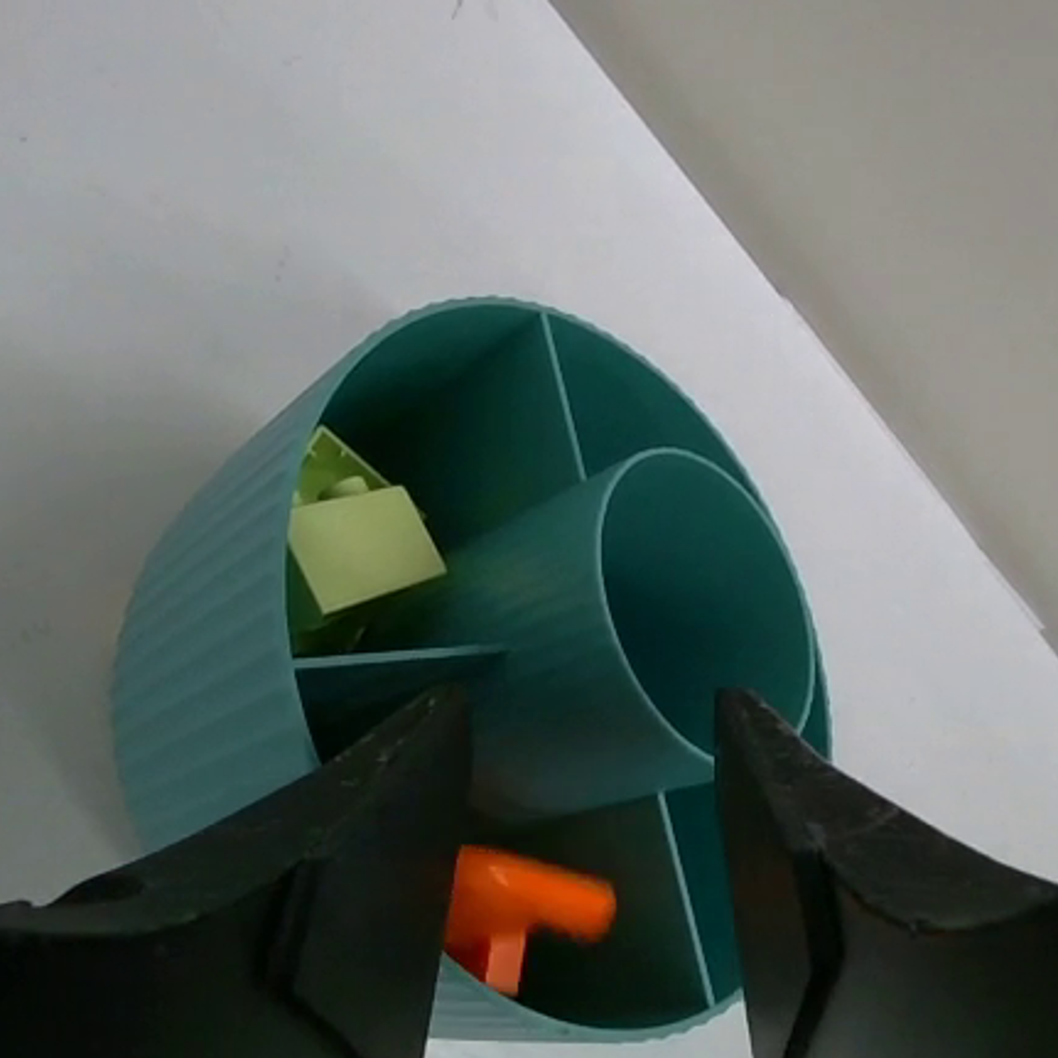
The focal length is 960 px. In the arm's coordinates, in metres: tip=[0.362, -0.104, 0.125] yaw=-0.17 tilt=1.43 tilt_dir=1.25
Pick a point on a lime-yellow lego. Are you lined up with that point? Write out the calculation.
Lime-yellow lego: at (364, 548)
Going straight down, the gripper lands at: (230, 836)
Gap right in the image ≈ -0.022 m, ignoring height (the point only appears right of the landing spot because of the viewpoint)
Gap up in the image ≈ 0.034 m
Image right, in the arm's axes = (cos(yaw), sin(yaw)) = (cos(-0.17), sin(-0.17)) = (0.986, -0.169)
Image up, in the arm's axes = (-sin(yaw), cos(yaw)) = (0.169, 0.986)
Move = gap right × image right + gap up × image up = -0.022 × (0.986, -0.169) + 0.034 × (0.169, 0.986) = (-0.016, 0.037) m
Target = tip + move = (0.362, -0.104) + (-0.016, 0.037) = (0.346, -0.067) m
Length of the move = √((-0.016)² + 0.037²) = 0.040 m
Lined up (within 0.02 m)? 0.040 ≥ 0.02, so no
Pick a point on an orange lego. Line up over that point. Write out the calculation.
Orange lego: at (524, 911)
Going straight down, the gripper lands at: (230, 836)
Gap right in the image ≈ 0.018 m
Gap up in the image ≈ -0.024 m
Image right, in the arm's axes = (cos(yaw), sin(yaw)) = (cos(-0.17), sin(-0.17)) = (0.986, -0.169)
Image up, in the arm's axes = (-sin(yaw), cos(yaw)) = (0.169, 0.986)
Move = gap right × image right + gap up × image up = 0.018 × (0.986, -0.169) + (-0.024) × (0.169, 0.986) = (0.014, -0.027) m
Target = tip + move = (0.362, -0.104) + (0.014, -0.027) = (0.376, -0.131) m
Length of the move = √(0.014² + (-0.027)²) = 0.030 m
Lined up already (within 0.02 m)? 0.030 ≥ 0.02, so no
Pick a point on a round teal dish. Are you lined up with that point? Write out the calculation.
Round teal dish: at (202, 666)
Going straight down, the gripper lands at: (230, 836)
Gap right in the image ≈ -0.041 m
Gap up in the image ≈ 0.008 m
Image right, in the arm's axes = (cos(yaw), sin(yaw)) = (cos(-0.17), sin(-0.17)) = (0.986, -0.169)
Image up, in the arm's axes = (-sin(yaw), cos(yaw)) = (0.169, 0.986)
Move = gap right × image right + gap up × image up = -0.041 × (0.986, -0.169) + 0.008 × (0.169, 0.986) = (-0.039, 0.015) m
Target = tip + move = (0.362, -0.104) + (-0.039, 0.015) = (0.323, -0.089) m
Length of the move = √((-0.039)² + 0.015²) = 0.042 m
Lined up (within 0.02 m)? 0.042 ≥ 0.02, so no
